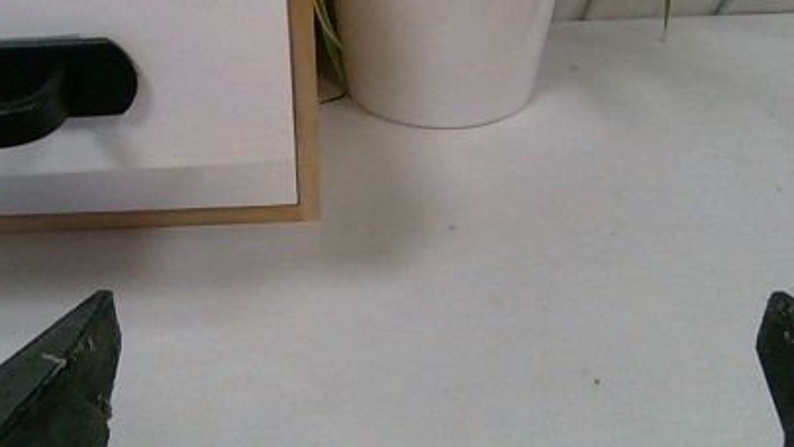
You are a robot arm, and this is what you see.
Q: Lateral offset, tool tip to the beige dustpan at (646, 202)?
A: This photo doesn't show any beige dustpan.
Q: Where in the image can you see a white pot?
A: (447, 30)
